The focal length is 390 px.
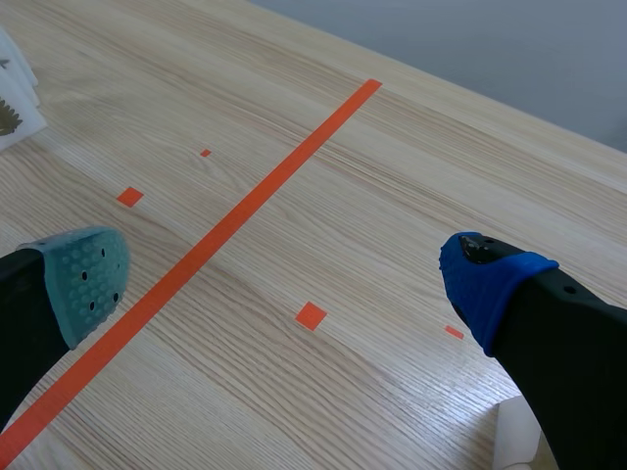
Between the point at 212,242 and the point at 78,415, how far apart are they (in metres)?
0.16

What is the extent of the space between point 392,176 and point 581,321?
1.158ft

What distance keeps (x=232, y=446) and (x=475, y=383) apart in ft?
0.61

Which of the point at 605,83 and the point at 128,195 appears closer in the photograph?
the point at 128,195

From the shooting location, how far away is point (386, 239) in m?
0.36

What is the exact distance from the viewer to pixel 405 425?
0.28 meters

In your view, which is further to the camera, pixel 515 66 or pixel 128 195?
pixel 515 66

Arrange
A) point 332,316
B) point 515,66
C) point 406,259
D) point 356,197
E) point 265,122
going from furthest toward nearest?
point 515,66
point 265,122
point 356,197
point 406,259
point 332,316

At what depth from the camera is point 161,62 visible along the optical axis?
1.647 ft

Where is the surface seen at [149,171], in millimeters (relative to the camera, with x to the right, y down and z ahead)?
(-176, -63, 393)

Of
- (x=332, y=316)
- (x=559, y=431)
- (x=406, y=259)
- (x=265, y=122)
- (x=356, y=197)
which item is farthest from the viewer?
(x=265, y=122)

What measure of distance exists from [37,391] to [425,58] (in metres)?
1.13

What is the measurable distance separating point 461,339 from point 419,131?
25.2cm

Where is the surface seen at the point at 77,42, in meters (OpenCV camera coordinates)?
(-0.330, -0.260, 0.516)

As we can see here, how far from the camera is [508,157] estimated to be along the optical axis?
0.44 m

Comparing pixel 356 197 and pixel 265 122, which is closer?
pixel 356 197

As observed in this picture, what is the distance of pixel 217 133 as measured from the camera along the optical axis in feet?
1.42

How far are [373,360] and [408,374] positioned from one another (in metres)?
0.03

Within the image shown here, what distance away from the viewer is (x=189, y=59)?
1.671ft

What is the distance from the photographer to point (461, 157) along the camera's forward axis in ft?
1.43

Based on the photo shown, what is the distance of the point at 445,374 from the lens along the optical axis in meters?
0.30

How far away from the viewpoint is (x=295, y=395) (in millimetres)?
281

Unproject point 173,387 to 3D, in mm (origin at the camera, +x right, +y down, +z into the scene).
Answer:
(-107, 113, 278)
